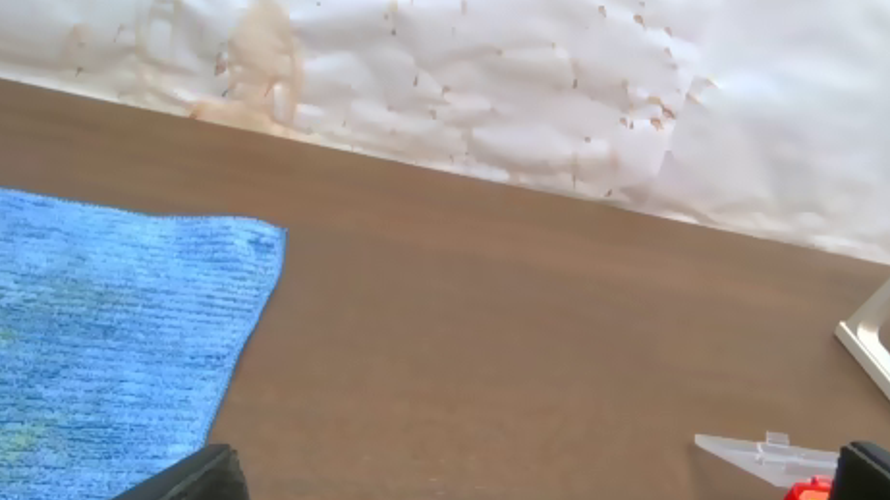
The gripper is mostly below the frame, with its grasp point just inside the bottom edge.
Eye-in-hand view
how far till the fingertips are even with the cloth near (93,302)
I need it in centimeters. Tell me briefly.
Approximately 20.0 centimeters.
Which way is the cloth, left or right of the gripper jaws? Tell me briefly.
Hmm, left.
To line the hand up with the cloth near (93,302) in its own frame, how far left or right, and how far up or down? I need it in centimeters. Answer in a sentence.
It's 24.4 centimeters to the left and 9.7 centimeters down in the gripper's frame.
